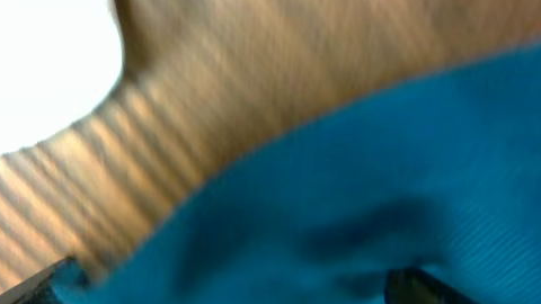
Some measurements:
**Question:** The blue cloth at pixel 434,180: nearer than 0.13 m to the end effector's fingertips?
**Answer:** yes

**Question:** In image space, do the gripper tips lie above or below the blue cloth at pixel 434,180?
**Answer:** below

